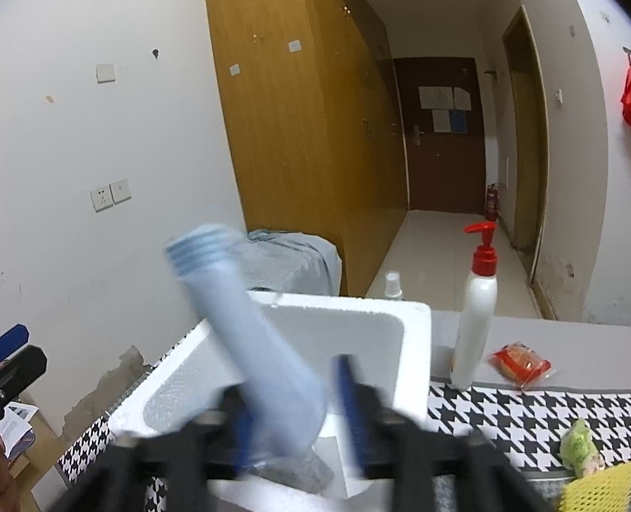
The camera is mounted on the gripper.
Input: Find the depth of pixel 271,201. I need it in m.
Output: 1.536
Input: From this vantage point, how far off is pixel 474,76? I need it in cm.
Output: 262.5
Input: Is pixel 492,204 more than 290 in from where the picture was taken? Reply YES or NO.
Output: NO.
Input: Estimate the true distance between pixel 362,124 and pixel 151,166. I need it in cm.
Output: 128.6
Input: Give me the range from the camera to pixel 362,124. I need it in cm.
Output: 172.6
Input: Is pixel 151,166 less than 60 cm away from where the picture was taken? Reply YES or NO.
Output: NO.
